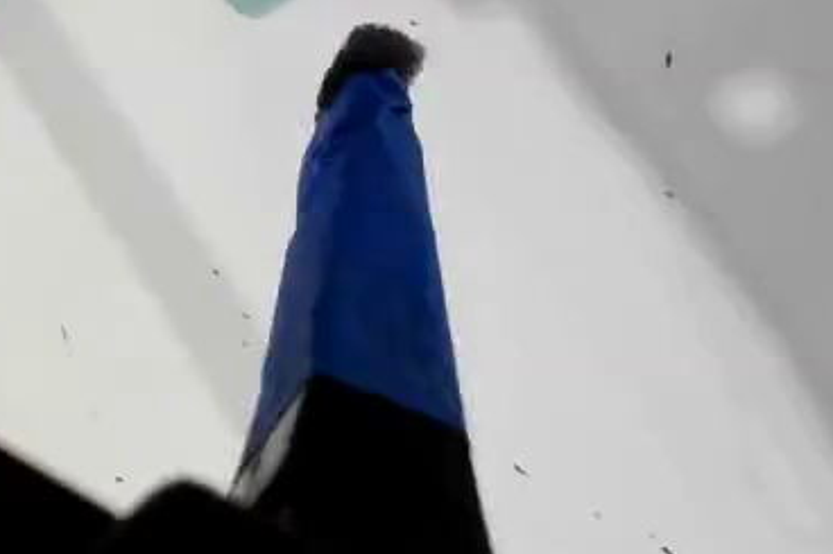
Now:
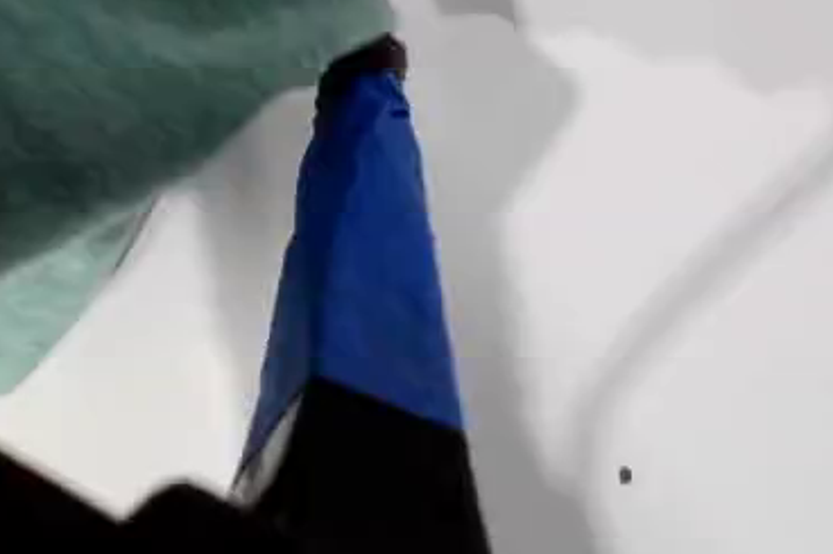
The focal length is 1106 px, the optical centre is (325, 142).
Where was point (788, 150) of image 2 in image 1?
out of view
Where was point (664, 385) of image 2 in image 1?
out of view
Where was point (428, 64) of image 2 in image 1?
out of view
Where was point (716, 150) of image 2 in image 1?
out of view
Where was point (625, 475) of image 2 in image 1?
out of view
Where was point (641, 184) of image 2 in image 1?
out of view
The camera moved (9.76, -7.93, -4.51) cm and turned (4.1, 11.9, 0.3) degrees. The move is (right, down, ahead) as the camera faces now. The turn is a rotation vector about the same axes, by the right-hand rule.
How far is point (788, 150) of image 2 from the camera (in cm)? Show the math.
Match in image 1: out of view, so can't triangulate
Depth by eye ≈ 16.8 cm
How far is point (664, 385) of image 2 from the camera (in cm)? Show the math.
Match in image 1: out of view, so can't triangulate
Depth by eye ≈ 18.9 cm
